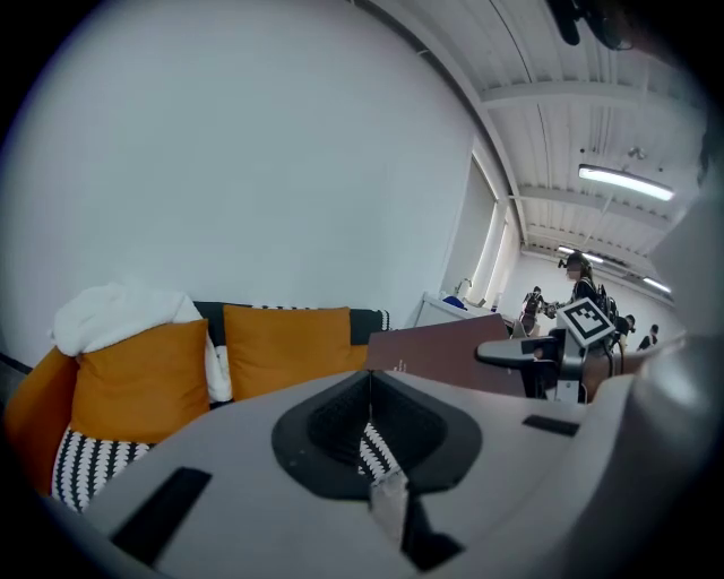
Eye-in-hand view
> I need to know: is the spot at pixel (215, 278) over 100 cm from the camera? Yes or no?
no
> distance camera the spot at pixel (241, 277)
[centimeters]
About 60.8 cm.
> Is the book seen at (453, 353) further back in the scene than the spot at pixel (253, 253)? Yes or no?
no
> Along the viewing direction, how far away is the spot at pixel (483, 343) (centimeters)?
20.2 cm.
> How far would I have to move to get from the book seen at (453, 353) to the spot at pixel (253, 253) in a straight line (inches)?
I'd say 28.8 in.
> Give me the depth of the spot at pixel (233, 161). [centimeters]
Somewhere near 45.8 cm.
